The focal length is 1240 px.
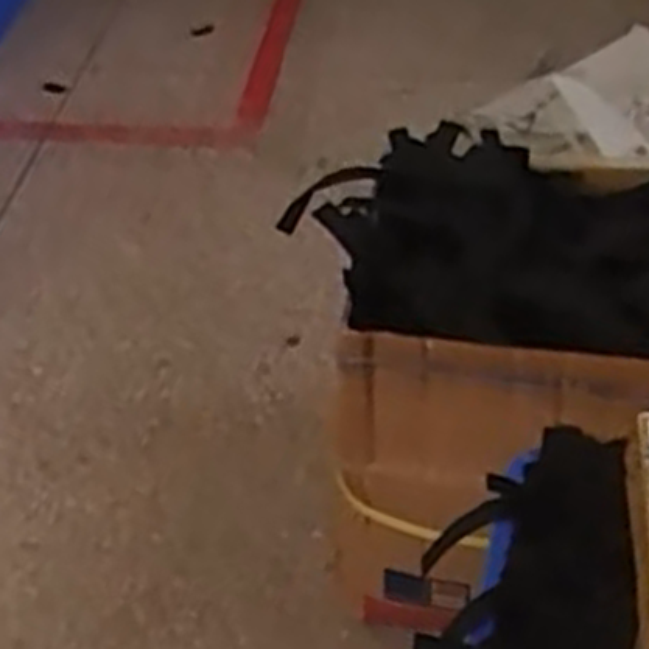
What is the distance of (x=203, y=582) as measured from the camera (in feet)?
4.659

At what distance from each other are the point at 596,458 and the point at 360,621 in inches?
15.20

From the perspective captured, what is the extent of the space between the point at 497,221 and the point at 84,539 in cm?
63.2

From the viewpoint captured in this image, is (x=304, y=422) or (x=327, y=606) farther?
(x=304, y=422)

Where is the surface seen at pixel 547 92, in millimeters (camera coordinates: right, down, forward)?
(372, -385, 2084)

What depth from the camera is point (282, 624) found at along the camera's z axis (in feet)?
4.421

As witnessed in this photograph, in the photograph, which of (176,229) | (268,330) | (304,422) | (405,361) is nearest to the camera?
(405,361)

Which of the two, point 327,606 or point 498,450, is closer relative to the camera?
point 498,450

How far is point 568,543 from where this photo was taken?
1005 mm

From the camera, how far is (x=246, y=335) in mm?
1771

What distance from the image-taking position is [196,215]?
6.471 ft

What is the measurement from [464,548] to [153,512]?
17.30 inches

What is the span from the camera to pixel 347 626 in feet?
4.341

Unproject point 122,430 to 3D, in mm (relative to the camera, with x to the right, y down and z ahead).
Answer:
(-257, 135, 1584)

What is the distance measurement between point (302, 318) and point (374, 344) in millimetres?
658

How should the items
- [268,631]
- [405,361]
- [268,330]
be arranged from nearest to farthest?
[405,361] < [268,631] < [268,330]

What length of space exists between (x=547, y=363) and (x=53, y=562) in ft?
2.233

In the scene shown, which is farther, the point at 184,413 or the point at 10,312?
the point at 10,312

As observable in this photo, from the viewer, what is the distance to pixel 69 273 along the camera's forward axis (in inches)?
74.32

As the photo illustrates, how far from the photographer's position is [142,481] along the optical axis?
1.530 metres

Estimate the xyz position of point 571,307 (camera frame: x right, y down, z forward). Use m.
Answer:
(0.229, -0.016, 1.139)

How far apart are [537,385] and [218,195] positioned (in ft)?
3.260

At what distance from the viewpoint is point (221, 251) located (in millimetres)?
1909
